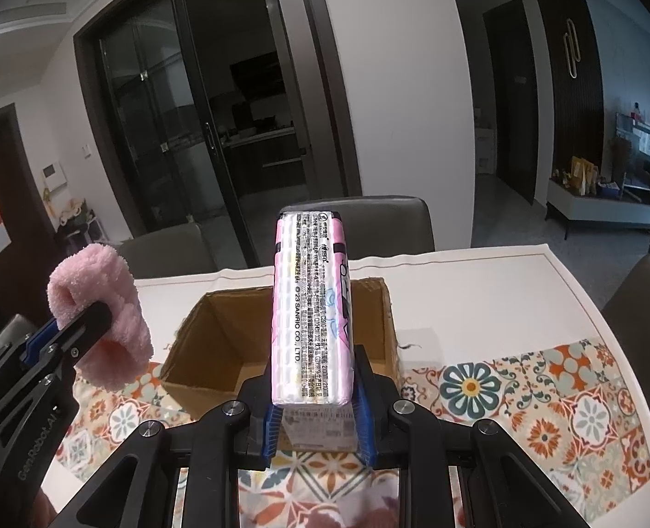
which of the spot at <128, 314> and the spot at <333, 278> does the camera see from farther away
spot at <128, 314>

Need the camera-distance difference: the spot at <283, 96> minus the spot at <109, 126>. (in mm) Just the number.
1771

the depth at the spot at <332, 348>, in mm? Just the number.
80

